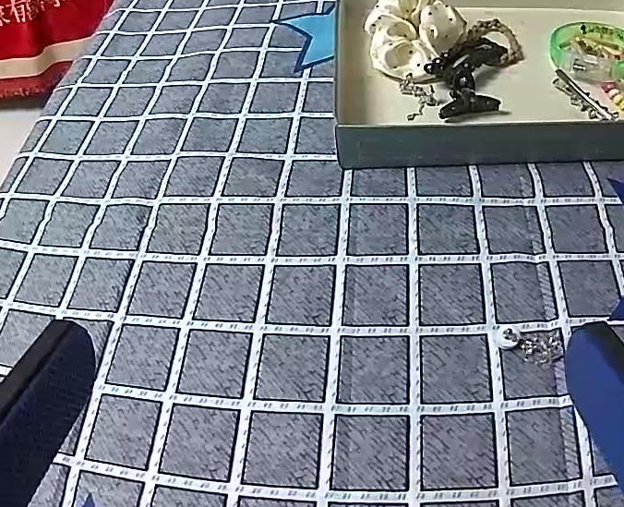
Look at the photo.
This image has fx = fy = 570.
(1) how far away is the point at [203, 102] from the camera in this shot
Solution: Depth: 41.3 centimetres.
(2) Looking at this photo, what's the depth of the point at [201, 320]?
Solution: I'd estimate 29.8 centimetres.
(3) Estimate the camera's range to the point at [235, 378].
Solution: It's roughly 27.6 centimetres from the lens.
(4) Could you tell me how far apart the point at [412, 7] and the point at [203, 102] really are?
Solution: I get 18.0 centimetres.
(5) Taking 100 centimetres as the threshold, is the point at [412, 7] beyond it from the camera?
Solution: No.
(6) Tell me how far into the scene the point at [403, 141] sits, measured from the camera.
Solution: Close to 33.3 centimetres.
